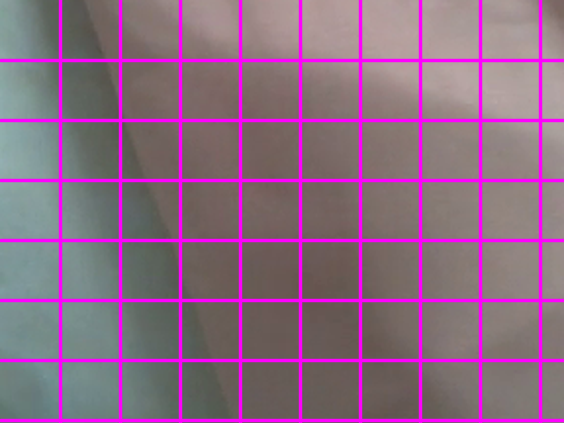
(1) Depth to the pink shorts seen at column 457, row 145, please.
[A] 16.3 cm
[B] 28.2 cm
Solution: [A] 16.3 cm
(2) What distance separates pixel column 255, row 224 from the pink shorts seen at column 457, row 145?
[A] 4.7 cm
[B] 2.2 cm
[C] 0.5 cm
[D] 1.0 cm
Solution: [A] 4.7 cm
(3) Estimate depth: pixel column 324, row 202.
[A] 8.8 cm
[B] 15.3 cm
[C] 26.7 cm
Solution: [B] 15.3 cm
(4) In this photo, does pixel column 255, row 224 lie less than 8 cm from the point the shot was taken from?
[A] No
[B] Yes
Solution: [A] No
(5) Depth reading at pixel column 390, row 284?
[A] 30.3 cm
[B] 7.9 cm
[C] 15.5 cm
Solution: [C] 15.5 cm
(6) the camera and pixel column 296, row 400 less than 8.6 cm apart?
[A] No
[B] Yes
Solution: [A] No
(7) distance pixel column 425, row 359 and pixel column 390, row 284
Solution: 1.6 cm
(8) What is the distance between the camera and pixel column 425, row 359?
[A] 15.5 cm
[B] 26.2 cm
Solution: [A] 15.5 cm
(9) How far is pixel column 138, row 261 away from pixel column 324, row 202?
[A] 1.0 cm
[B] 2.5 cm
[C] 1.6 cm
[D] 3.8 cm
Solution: [D] 3.8 cm
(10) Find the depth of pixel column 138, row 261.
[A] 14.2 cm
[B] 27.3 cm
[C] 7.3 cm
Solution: [A] 14.2 cm
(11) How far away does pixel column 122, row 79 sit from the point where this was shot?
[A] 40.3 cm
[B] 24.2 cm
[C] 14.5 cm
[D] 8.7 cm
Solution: [C] 14.5 cm
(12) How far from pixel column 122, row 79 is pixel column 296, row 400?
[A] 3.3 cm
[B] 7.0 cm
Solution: [B] 7.0 cm
